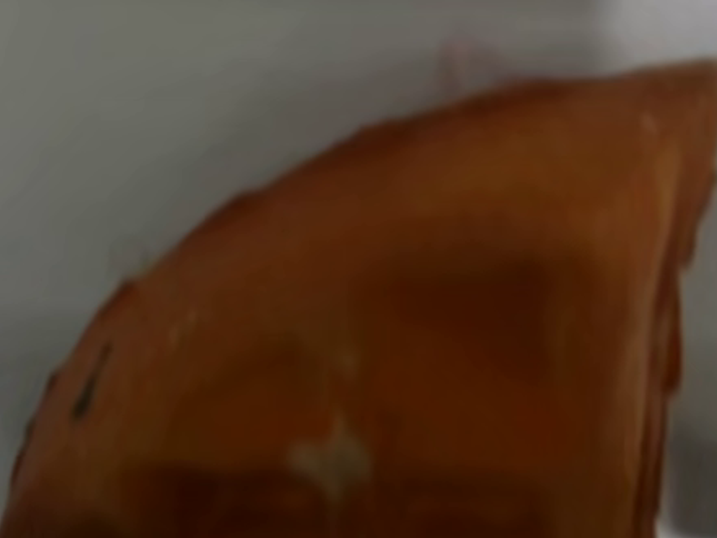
The surface at [649, 153] and the surface at [621, 38] sit about 0.03m from each other.
As for the surface at [621, 38] and the surface at [649, 153], the farther away is the surface at [621, 38].
The waffle at [392, 473] appears at a camera distance of 0.09m.
Measured in 3D, the distance from the surface at [454, 54] to the surface at [332, 400] is 0.04m.
In camera coordinates, the surface at [456, 213] has a depth of 0.09m.
The distance between the camera and the surface at [332, 400] comes out to 0.09m.
